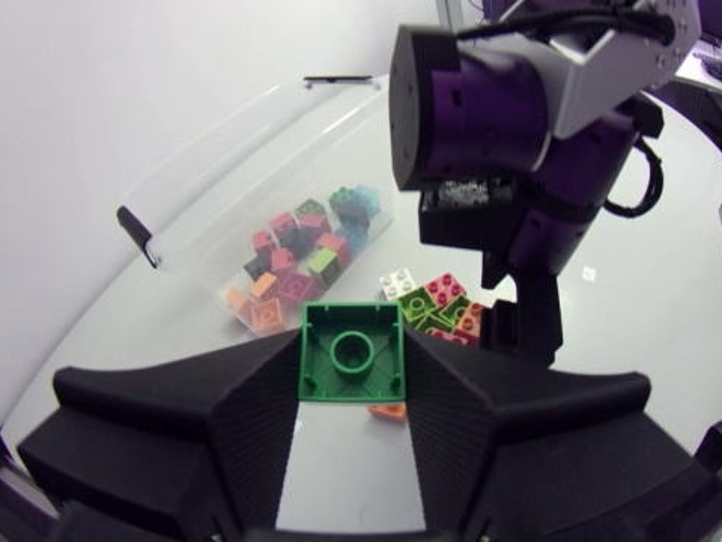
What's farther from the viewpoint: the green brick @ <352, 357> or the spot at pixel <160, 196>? The spot at pixel <160, 196>.
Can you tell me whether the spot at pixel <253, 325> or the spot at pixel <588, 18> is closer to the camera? The spot at pixel <588, 18>.
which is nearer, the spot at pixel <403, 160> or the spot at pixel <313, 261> The spot at pixel <403, 160>.
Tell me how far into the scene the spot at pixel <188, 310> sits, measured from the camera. 41.5 centimetres.
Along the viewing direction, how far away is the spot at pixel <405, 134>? 12.4 centimetres.
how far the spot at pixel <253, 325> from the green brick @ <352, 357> 23.2 centimetres.
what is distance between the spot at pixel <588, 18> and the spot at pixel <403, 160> 9.8 centimetres.
